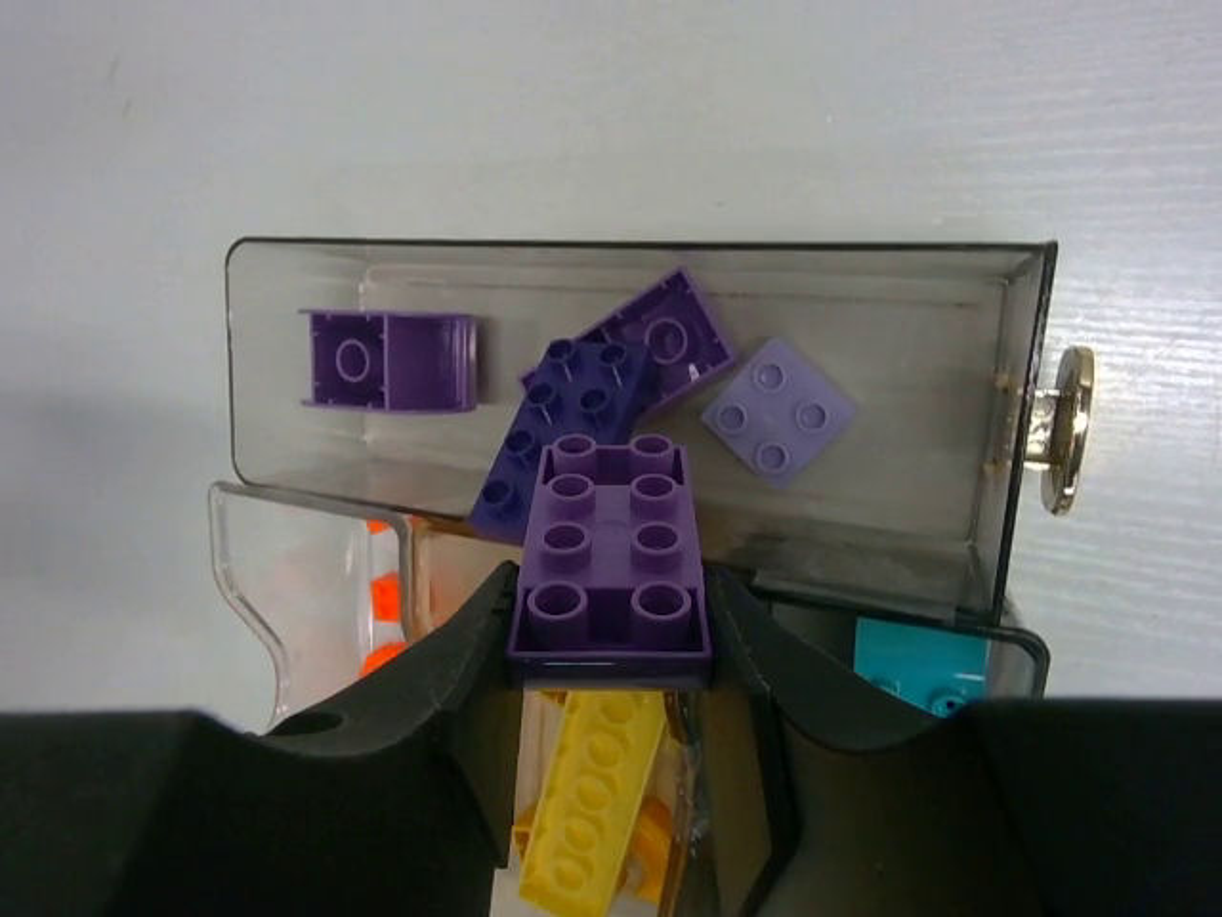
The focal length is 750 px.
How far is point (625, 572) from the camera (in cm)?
13.1
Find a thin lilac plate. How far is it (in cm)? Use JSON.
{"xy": [774, 409], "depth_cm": 21.1}
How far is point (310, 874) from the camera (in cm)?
4.9
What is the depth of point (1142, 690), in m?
0.205
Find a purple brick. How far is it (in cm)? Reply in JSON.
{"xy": [611, 545], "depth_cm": 13.9}
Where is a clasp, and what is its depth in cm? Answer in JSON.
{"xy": [1066, 430], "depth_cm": 16.5}
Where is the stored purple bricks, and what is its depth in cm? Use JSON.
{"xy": [392, 358], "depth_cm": 23.1}
